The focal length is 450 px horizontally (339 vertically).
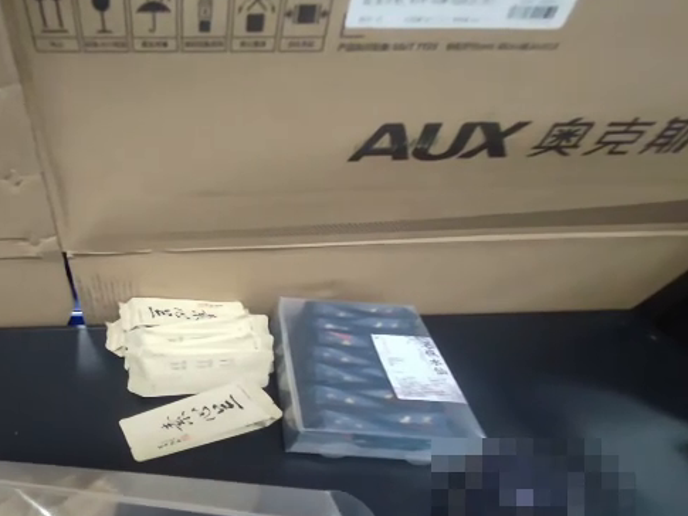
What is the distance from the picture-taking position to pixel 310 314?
0.48 m

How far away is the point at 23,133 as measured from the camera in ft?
0.99

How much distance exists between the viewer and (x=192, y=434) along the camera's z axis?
333 millimetres

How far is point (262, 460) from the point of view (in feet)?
1.11

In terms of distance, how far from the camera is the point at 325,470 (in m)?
0.34

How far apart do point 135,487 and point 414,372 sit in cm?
28.3

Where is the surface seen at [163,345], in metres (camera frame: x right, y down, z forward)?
(-0.156, 0.100, 0.377)

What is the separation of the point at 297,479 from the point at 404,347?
19.6cm

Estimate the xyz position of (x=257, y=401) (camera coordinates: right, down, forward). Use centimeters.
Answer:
(-6.8, 16.4, 37.6)

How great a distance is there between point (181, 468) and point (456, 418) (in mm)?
234

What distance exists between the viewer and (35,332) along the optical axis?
0.41 metres

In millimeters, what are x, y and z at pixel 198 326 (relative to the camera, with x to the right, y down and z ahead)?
(-136, 84, 422)

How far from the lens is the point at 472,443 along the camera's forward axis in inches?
15.23

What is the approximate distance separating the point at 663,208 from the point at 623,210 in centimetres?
4.1

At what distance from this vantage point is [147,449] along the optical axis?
310mm

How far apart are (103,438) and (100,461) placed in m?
0.03

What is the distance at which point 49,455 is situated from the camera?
278 mm
